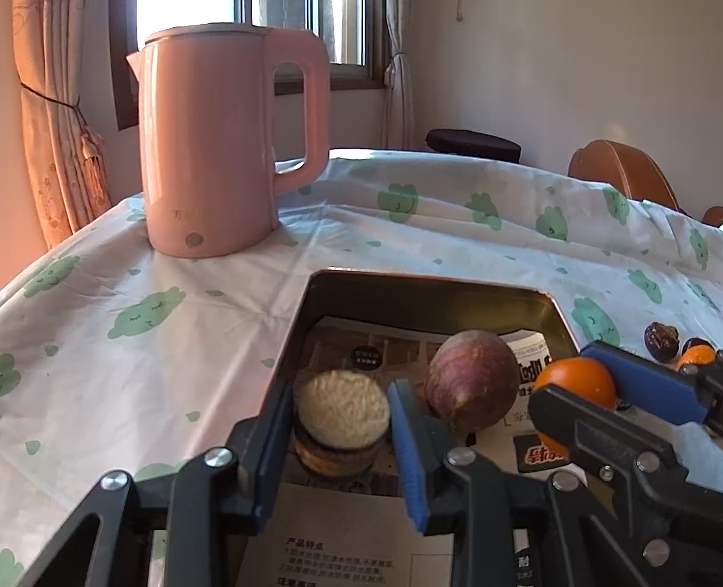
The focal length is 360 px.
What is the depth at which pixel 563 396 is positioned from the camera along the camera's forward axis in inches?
3.63

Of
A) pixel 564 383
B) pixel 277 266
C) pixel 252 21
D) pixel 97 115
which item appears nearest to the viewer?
pixel 564 383

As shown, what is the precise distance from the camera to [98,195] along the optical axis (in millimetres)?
638

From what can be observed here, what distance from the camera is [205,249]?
297mm

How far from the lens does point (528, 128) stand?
2.057m

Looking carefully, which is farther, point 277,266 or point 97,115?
point 97,115

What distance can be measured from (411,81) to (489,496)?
8.128ft

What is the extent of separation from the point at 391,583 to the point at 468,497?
3.17 inches

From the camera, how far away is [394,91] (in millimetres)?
2021

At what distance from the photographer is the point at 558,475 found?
6.6cm

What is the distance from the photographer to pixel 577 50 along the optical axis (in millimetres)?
1599

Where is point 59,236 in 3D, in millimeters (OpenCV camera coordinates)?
(-705, -142, 594)

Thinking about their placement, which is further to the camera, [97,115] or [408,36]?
[408,36]

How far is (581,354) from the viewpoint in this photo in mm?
117

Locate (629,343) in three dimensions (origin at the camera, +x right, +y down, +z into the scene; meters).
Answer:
(0.219, 0.039, 0.225)

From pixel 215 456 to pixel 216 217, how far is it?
0.261 m

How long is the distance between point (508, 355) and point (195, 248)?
271 millimetres

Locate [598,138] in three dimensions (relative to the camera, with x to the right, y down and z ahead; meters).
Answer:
(1.641, -1.065, 1.852)

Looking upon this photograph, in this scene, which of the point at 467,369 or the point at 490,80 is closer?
the point at 467,369

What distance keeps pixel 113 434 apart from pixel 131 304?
12.7cm

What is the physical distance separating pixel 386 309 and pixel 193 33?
26.6 centimetres

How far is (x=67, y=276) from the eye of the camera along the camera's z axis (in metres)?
0.228

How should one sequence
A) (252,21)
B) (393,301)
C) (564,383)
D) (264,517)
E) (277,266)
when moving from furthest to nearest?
(252,21), (277,266), (393,301), (564,383), (264,517)
